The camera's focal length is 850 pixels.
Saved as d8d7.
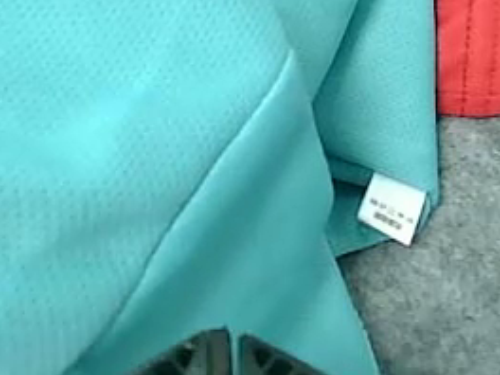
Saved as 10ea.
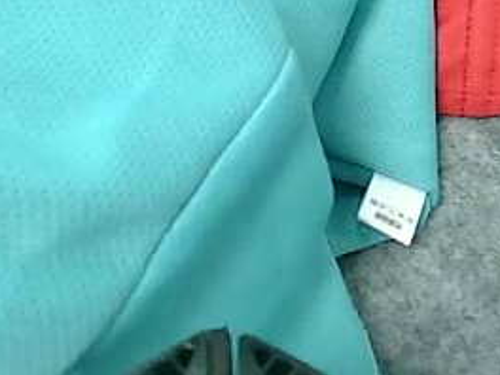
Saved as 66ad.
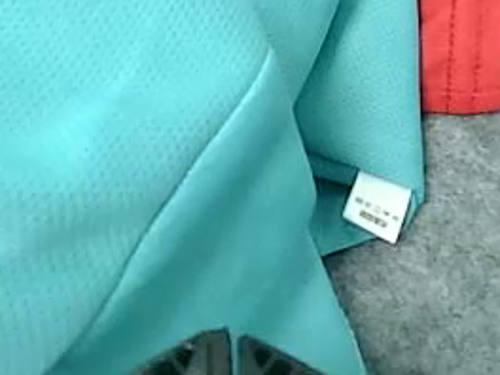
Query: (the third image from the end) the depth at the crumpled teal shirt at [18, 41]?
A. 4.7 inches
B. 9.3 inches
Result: A
